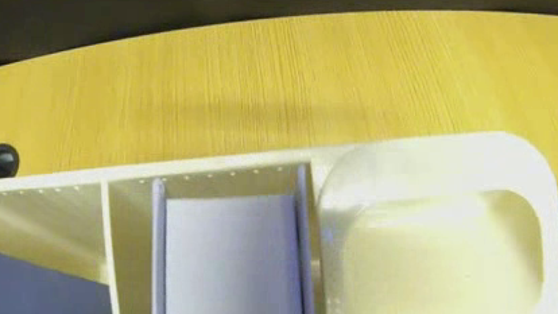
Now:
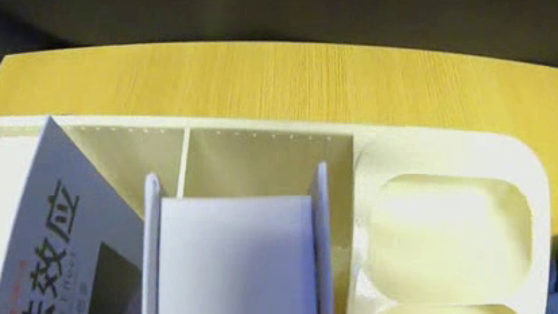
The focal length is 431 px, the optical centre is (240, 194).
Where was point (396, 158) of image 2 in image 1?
[365, 174]
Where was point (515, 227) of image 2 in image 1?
[516, 233]
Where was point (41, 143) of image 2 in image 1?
out of view
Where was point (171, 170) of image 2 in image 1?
[108, 215]
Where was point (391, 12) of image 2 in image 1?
out of view
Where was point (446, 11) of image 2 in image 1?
out of view
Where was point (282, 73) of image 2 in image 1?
[228, 59]
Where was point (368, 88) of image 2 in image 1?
[326, 63]
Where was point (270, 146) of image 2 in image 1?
[212, 179]
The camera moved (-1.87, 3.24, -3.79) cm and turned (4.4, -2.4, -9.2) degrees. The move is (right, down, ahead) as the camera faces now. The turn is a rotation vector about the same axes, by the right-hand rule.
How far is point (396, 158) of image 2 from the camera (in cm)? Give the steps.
In image 1: (365, 174)
Lens distortion: too large to triangulate
Depth by eye ≈ 19.1 cm
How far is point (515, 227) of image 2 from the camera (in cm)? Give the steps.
In image 1: (516, 233)
Lens distortion: too large to triangulate
Depth by eye ≈ 18.0 cm
